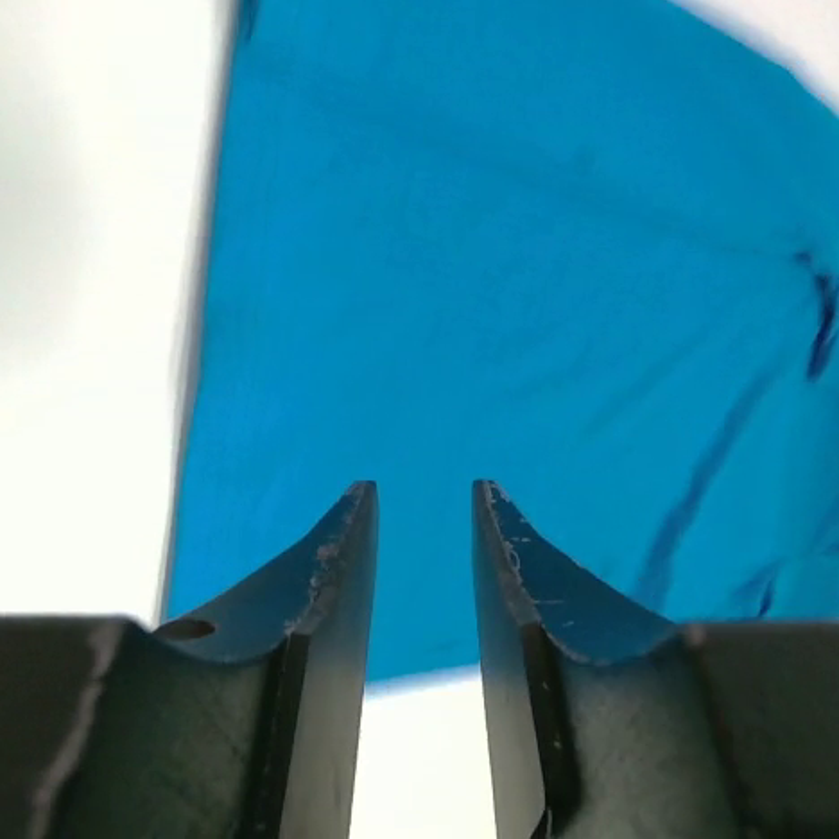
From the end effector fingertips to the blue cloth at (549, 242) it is 206 millimeters.
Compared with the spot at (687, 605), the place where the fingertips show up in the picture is higher.
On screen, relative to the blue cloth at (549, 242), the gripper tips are lower.
